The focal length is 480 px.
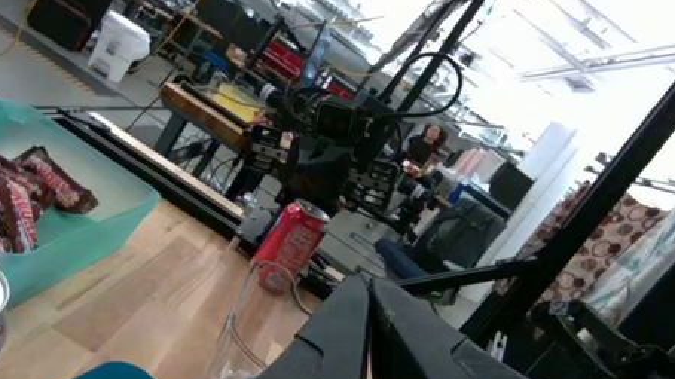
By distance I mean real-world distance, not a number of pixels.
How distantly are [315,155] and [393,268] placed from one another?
9.470 feet

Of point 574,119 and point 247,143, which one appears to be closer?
point 247,143

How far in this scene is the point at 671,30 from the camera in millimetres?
3855

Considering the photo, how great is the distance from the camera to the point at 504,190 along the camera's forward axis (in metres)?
4.48

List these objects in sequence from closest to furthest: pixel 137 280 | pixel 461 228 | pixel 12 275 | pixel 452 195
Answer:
pixel 12 275 < pixel 137 280 < pixel 461 228 < pixel 452 195

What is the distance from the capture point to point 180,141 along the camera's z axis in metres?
2.26

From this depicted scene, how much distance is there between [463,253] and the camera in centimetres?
353.4

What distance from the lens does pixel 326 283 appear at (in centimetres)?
75.1

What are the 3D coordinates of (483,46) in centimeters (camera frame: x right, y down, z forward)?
(148.5, -144.4, 500.7)

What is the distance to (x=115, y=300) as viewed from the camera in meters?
0.43

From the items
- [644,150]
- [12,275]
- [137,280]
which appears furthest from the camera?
[644,150]

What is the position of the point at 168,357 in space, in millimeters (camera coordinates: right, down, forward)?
(-146, 145, 405)

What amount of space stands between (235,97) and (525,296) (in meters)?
1.70

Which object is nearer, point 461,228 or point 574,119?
point 461,228

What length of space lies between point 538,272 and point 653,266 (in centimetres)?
248.2

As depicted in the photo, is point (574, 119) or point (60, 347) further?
point (574, 119)

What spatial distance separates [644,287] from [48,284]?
294.9cm

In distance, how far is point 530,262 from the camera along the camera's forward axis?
738 millimetres

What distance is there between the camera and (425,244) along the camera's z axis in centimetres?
354.0

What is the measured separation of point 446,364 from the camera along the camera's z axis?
6.5 cm

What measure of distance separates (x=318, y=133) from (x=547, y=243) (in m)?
0.41

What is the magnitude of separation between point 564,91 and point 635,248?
2187 millimetres

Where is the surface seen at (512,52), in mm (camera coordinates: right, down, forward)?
(1759, -1373, 4970)
